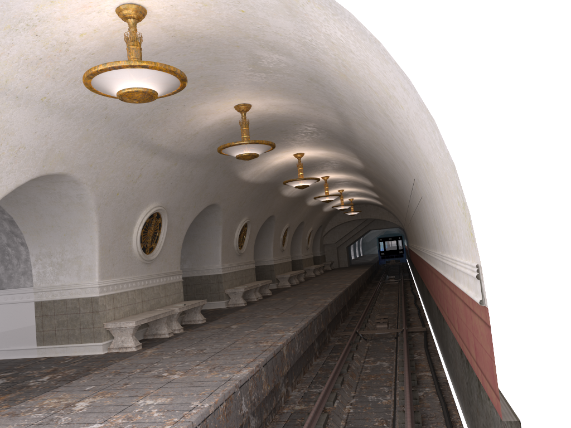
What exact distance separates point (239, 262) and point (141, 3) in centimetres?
1159

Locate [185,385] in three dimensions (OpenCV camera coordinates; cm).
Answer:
(-115, 198, 570)

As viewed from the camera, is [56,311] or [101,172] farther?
[56,311]

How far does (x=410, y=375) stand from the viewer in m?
8.60

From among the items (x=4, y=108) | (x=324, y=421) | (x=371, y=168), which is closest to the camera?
(x=4, y=108)

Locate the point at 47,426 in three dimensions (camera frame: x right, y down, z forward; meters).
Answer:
(-2.26, 2.01, 4.69)

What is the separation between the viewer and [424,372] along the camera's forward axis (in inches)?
359

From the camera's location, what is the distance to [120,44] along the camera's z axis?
5.65m

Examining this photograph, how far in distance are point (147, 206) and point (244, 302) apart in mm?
5455

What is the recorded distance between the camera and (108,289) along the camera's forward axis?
8.76 metres

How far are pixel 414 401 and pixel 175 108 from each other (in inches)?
229

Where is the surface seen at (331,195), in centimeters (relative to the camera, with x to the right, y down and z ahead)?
(162, -66, 1746)

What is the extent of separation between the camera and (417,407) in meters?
7.24

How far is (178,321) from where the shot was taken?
36.9 feet

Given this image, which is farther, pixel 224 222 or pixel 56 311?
pixel 224 222

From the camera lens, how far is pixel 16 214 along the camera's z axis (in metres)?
8.41

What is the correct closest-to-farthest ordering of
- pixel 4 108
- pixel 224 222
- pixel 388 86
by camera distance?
pixel 388 86 < pixel 4 108 < pixel 224 222

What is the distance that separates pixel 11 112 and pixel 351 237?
2992cm

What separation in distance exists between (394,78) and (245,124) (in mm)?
5115

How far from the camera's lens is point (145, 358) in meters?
7.60

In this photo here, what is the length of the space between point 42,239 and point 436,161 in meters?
7.28

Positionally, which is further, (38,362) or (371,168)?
(371,168)

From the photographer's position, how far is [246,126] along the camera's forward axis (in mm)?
8497
